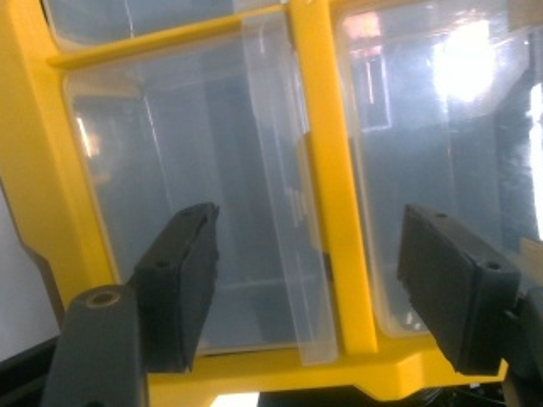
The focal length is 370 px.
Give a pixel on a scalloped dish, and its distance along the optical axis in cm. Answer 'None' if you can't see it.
None
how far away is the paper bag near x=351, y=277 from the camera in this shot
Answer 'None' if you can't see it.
None
